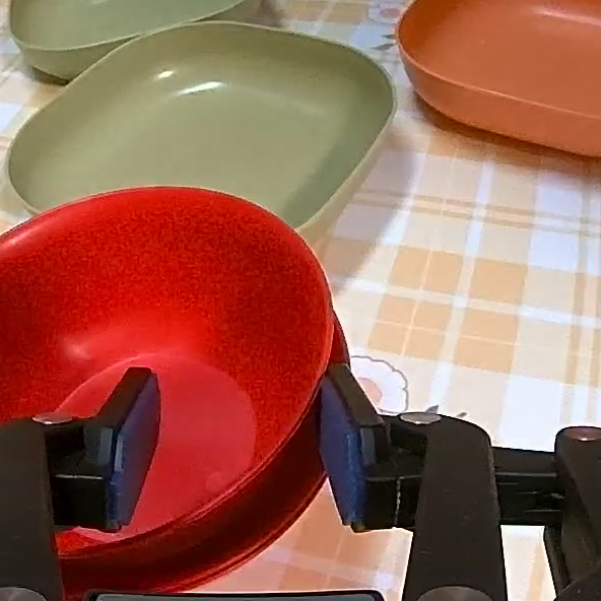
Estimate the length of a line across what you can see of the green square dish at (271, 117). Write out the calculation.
Physical size ~ 14.8 cm
Edges: (42, 108), (380, 141)
Size in pixels = sqrt((380 - 42)**2 + (141 - 108)**2) = 340 px
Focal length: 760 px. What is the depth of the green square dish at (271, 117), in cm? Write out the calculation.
Distance from the camera = focal length * physical size / size in pixels = 760 * 14.8 / 340 = 33.1 cm
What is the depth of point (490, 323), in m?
0.25
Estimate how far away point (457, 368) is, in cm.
23.7
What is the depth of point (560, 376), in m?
0.23
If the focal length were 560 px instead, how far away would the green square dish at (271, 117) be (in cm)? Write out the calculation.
Distance from the camera = focal length * physical size / size in pixels = 560 * 14.8 / 340 = 24.4 cm
